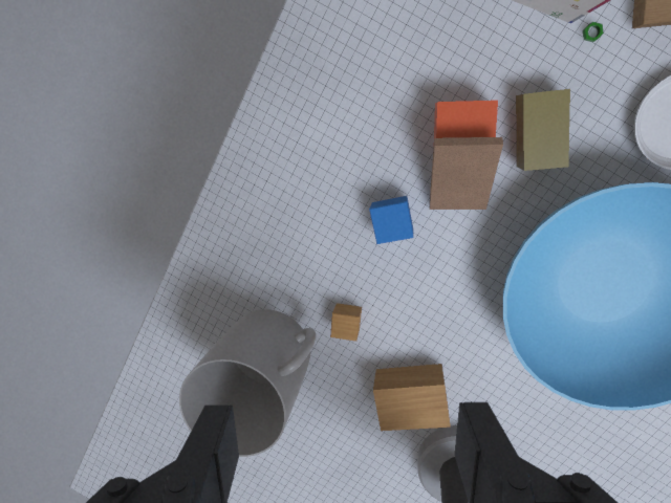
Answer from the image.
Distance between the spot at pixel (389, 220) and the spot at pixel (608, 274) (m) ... 0.21 m
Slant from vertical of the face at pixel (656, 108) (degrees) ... 90°
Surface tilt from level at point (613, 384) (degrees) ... 58°
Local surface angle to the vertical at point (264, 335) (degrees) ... 1°
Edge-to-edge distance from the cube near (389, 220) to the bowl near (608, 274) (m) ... 0.08 m
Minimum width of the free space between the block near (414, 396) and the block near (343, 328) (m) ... 0.05 m
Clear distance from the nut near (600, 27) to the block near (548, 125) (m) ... 0.04 m
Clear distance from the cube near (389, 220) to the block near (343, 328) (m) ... 0.08 m
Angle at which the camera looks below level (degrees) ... 71°
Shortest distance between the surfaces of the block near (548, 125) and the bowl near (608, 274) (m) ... 0.03 m
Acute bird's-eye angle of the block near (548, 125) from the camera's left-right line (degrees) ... 84°
